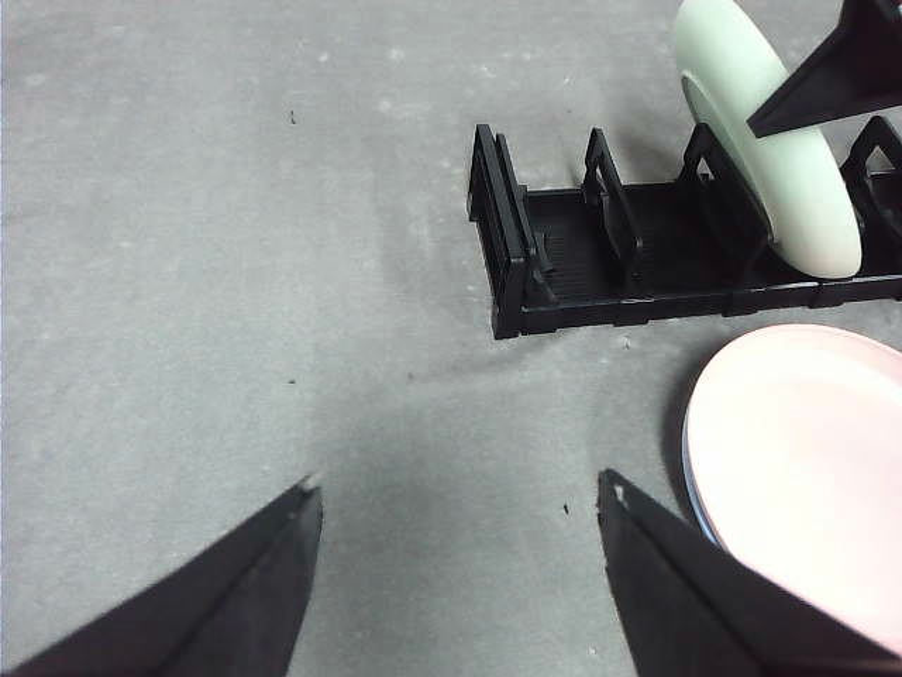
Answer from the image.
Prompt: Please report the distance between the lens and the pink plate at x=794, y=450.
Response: Roughly 15.3 in

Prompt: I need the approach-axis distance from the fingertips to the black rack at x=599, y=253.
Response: Roughly 13.5 in

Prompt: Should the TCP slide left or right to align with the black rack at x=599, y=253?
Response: Right

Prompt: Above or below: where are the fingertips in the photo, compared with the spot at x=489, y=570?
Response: Above

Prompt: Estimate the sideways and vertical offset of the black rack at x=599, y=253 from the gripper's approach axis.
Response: 3.8 in to the right, 1.2 in down

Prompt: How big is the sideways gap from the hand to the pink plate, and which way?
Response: 7.9 in to the right

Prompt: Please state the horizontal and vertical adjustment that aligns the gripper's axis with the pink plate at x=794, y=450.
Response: 7.9 in to the right, 5.0 in down

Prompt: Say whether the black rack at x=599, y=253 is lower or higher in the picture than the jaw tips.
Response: Higher

